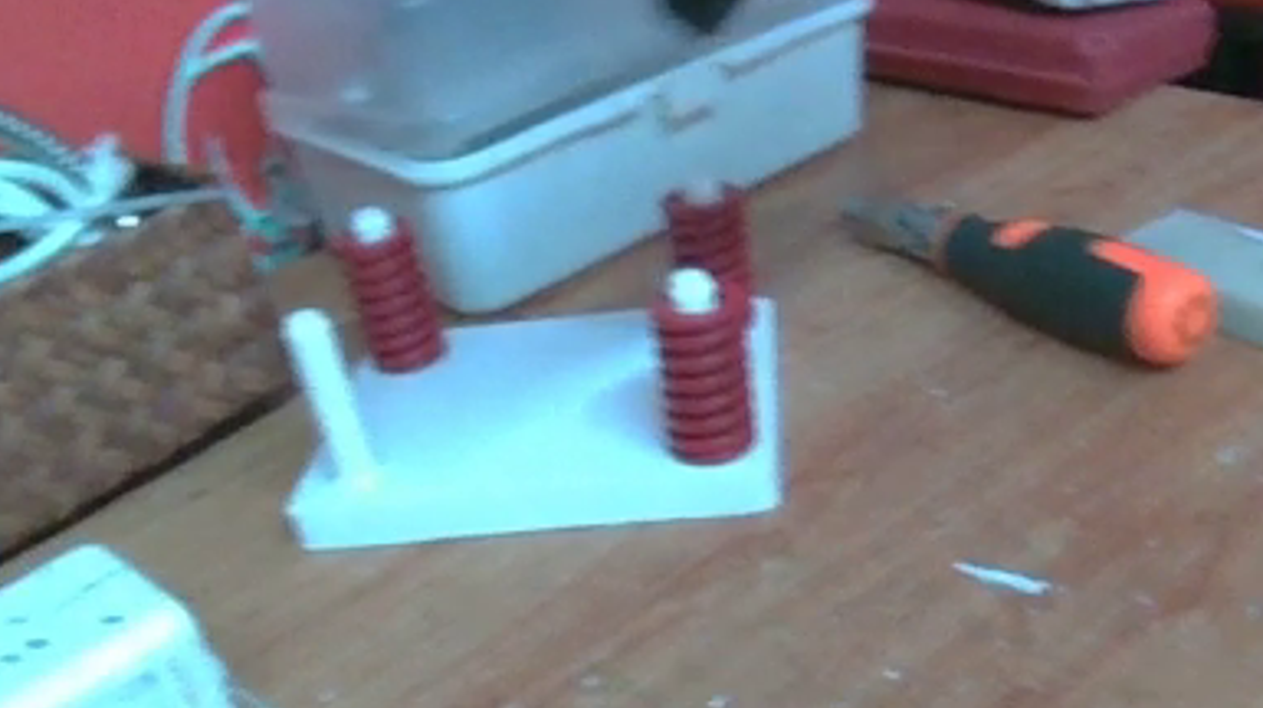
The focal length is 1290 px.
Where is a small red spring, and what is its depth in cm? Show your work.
Position in the image: (700, 316)
Edge pixels: (700, 269), (707, 462)
Apparent size = √((707 − 700)² + (462 − 269)²) = 193 px
True size ≈ 6.1 cm
Distance = focal length × true size ÷ apparent size = 1290 × 6.1 ÷ 193 = 40.8 cm
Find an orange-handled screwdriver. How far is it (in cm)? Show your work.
Position in the image: (1100, 293)
Edge pixels: (1014, 315), (1045, 225)
Apparent size = √((1045 − 1014)² + (315 − 225)²) = 95 px
True size ≈ 3.5 cm
Distance = focal length × true size ÷ apparent size = 1290 × 3.5 ÷ 95 = 47.5 cm
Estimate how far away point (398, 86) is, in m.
0.494
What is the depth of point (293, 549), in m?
0.422
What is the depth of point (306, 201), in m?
0.629
